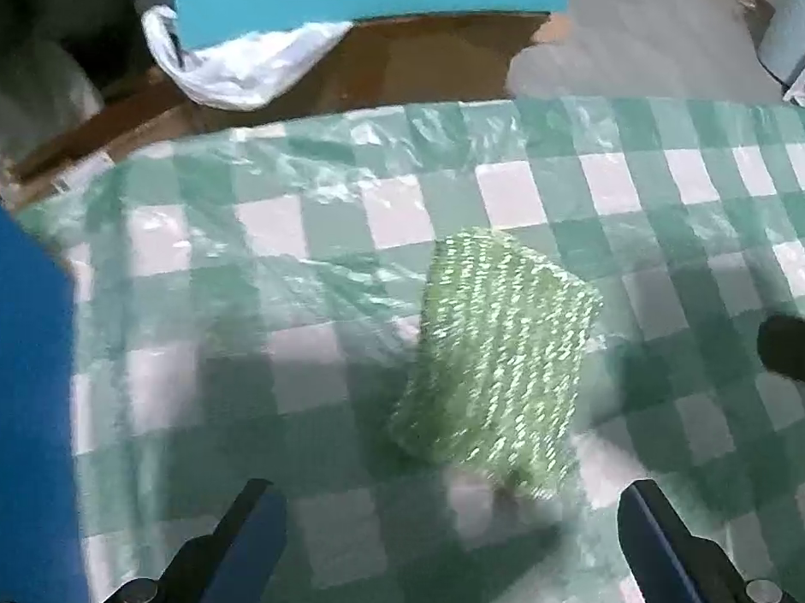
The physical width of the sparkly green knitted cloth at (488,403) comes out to 7.4 cm.
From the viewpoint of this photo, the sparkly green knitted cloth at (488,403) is 20.8 cm away.
